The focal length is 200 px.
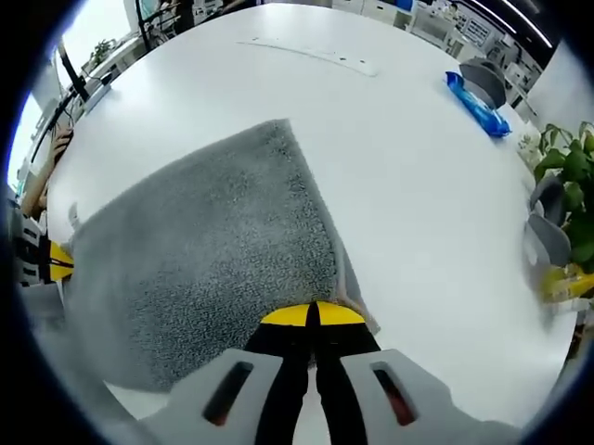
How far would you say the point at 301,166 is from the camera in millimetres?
144

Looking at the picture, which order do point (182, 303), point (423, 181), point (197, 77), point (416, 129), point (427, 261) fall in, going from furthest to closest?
point (197, 77) > point (416, 129) > point (423, 181) > point (427, 261) > point (182, 303)

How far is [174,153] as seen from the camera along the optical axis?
159mm

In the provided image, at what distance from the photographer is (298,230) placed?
12.7 cm

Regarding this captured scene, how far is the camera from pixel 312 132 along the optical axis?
173 mm

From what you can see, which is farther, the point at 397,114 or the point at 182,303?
the point at 397,114

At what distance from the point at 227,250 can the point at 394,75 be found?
13.49 inches

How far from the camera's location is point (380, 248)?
139 mm

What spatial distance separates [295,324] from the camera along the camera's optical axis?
0.266ft

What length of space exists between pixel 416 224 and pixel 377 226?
0.04 meters

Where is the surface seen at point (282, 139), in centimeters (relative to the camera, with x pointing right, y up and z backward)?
(-2.0, 6.3, -15.1)

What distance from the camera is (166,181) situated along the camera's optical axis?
0.14 metres

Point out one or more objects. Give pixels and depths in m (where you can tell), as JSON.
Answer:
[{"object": "blue packet", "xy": [476, 100]}, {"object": "cloth", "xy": [213, 250], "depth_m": 0.120}, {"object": "green plant", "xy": [561, 171]}]

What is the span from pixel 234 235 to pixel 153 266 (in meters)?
0.07

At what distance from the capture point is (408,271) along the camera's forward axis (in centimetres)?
13.4

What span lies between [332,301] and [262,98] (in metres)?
0.21

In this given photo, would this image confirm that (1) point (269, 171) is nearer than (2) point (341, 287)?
No

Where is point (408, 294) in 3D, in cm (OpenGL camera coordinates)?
(7.8, -5.9, -12.8)
